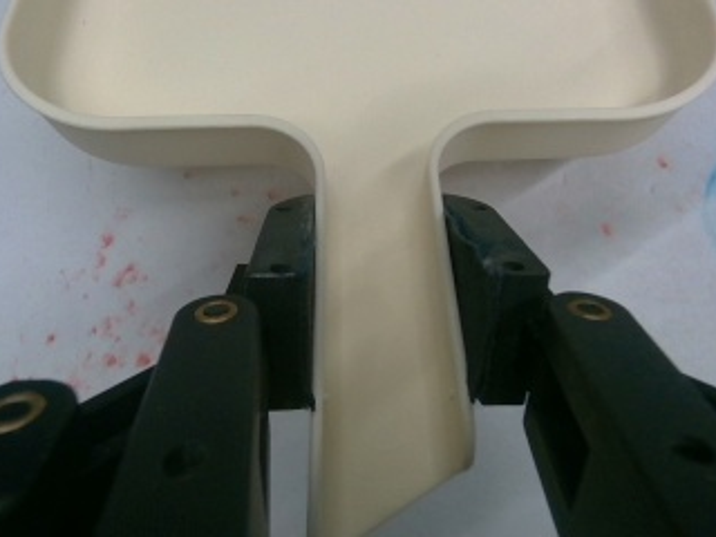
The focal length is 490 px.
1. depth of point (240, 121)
Estimated at 9.3 cm.
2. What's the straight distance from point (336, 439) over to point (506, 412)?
About 6.4 cm apart.
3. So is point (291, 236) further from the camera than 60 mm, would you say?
yep
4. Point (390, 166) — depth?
Maybe 11.0 cm.
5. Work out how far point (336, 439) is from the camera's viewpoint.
About 9.2 cm.
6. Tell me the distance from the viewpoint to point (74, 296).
Point (74, 296) sits about 15.2 cm away.
